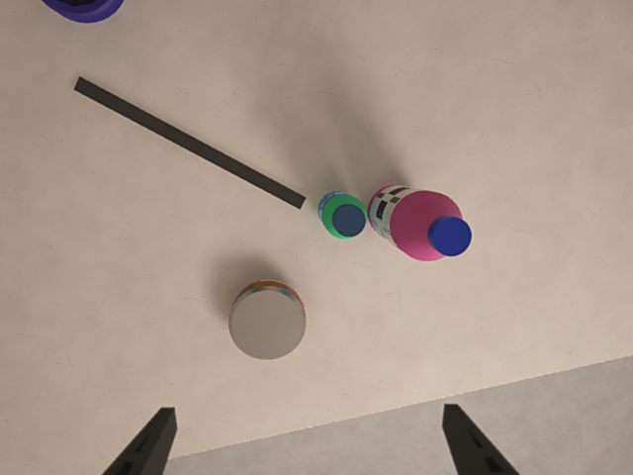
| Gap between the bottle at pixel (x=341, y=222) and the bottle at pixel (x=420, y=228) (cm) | 1.3 cm |
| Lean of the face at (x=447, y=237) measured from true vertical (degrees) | 90° |
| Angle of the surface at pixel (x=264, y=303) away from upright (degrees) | 90° |
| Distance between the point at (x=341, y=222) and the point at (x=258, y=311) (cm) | 14.7 cm |
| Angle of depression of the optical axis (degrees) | 80° |
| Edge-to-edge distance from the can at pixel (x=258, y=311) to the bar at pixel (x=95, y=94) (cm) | 8.5 cm |
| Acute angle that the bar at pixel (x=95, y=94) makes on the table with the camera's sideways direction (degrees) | 28° |
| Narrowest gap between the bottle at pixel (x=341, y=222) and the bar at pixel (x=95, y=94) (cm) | 1.6 cm |
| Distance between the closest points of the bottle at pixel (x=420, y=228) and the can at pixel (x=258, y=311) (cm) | 11.4 cm |
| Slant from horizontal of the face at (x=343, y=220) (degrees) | 0° |
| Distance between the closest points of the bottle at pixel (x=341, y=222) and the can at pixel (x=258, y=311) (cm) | 8.0 cm |
